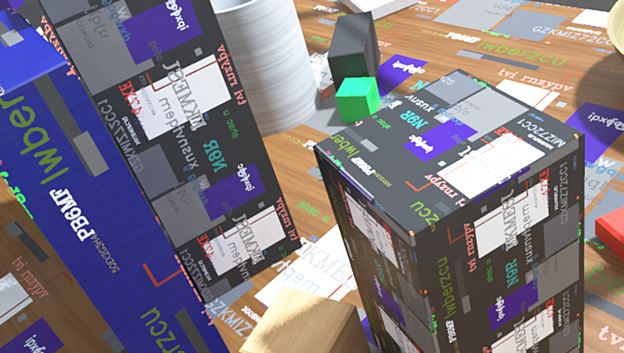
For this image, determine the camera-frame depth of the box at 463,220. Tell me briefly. 20.3cm.
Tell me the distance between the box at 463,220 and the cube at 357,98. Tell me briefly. Roughly 27.0cm in a straight line.
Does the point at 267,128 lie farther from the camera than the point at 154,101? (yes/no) Yes.
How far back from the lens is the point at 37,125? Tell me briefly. Roughly 22.7cm.
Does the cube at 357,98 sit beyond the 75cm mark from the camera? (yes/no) No.
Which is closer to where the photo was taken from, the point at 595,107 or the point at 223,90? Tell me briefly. The point at 223,90, it seems.
